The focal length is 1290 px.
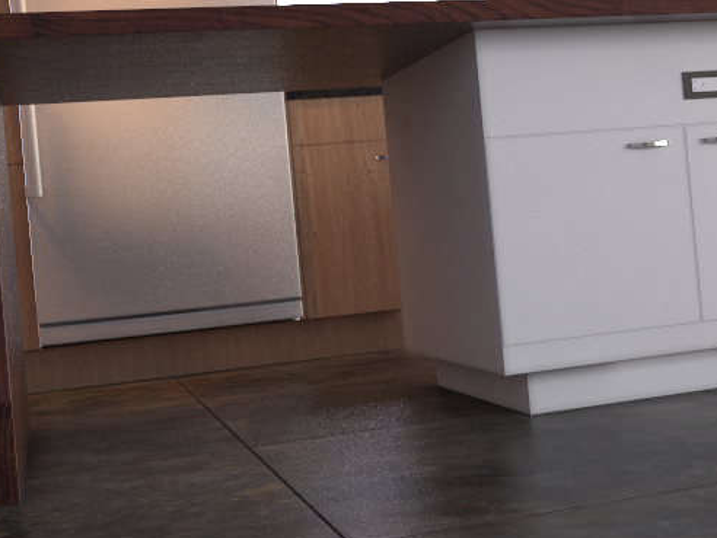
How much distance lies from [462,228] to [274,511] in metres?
1.12

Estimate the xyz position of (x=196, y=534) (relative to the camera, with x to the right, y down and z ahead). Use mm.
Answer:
(-260, 430, 2163)

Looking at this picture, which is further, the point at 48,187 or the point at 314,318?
the point at 314,318

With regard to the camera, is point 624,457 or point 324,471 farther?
point 324,471

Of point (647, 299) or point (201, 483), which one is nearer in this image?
point (201, 483)

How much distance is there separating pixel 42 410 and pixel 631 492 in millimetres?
2585

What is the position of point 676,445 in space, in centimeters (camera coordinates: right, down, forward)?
(62, 34, 246)

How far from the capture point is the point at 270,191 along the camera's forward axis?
4.94m

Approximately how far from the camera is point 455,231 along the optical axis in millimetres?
3251

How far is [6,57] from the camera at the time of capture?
2.86 meters

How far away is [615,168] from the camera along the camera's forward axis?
3036mm

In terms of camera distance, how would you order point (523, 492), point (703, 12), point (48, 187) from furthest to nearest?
point (48, 187) > point (703, 12) > point (523, 492)

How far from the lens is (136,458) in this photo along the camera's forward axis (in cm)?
304

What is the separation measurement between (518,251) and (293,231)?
6.83ft

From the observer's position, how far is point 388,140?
3.82 m

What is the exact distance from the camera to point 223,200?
4.89 metres

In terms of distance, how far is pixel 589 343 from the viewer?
3026mm

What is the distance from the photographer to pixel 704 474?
2.17m

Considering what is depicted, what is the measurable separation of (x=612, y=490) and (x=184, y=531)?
0.71 metres

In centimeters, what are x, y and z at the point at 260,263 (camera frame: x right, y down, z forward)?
(-36, -2, 493)

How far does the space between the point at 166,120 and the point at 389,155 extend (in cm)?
130

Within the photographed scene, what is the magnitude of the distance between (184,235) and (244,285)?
0.94 ft

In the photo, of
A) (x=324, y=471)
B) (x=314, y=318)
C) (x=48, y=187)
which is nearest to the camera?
(x=324, y=471)
